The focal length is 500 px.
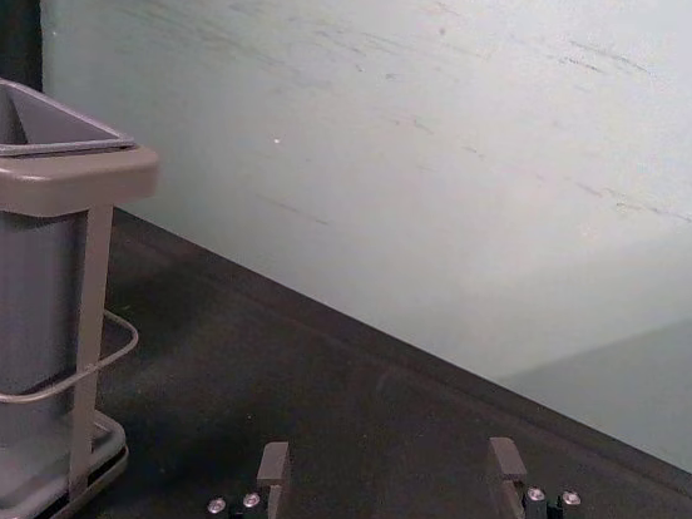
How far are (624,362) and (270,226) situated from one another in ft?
1.81

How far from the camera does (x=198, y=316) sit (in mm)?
369

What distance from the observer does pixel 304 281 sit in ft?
2.60

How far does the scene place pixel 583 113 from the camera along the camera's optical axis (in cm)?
58.8

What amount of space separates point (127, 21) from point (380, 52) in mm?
391

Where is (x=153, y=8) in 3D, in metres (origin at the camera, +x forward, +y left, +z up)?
(0.720, 0.276, 0.361)

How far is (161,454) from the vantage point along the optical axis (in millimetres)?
260

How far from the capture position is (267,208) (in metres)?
0.77

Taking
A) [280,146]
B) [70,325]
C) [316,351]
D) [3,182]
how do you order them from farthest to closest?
[280,146] > [316,351] > [70,325] > [3,182]

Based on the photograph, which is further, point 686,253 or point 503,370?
point 503,370

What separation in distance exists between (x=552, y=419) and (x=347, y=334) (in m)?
0.17

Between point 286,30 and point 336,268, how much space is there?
0.34m

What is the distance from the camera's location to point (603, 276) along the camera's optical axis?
0.64 metres

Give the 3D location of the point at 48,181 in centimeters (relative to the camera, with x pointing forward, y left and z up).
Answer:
(13.3, 7.9, 2.1)

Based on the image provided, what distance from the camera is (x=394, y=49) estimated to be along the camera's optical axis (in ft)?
2.08

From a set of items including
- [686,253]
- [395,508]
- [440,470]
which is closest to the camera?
[395,508]

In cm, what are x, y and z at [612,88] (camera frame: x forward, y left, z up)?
(57.0, -30.9, 19.9)

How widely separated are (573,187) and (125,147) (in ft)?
1.90

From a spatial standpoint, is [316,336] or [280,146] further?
[280,146]

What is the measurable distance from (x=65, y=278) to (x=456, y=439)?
0.871 ft

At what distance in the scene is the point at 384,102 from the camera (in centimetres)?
65.9

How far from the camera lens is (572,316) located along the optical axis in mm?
672
